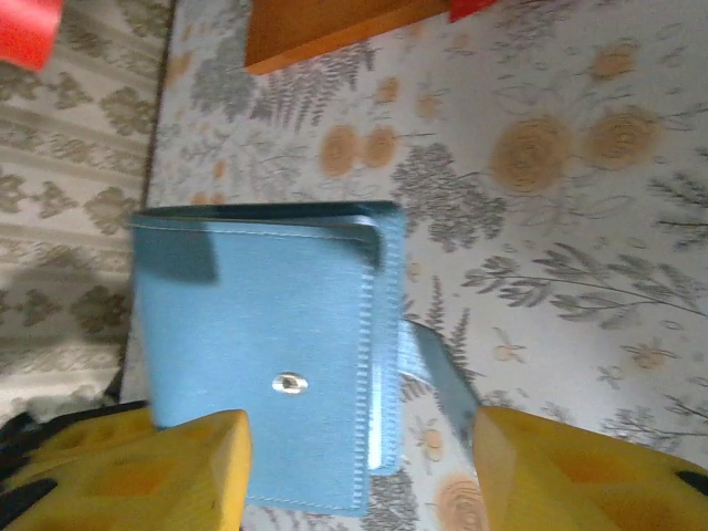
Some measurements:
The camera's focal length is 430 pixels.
### Camera distance of point (6, 321) in mm? Answer in JSON.
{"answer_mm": 536}

### I want to know how far point (563, 329) is from the camera. Use mm. Answer in JSON.
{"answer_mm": 206}

### What is the depth value of the card holder located at (260, 333) in mm? Answer in JSON.
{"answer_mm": 124}

### How distant is point (563, 329) from the card holder located at (260, 333) in mm? Answer in JSON.
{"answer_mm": 151}

### which one is more distant point (597, 238) or point (152, 100)
Answer in JSON.
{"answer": "point (152, 100)"}

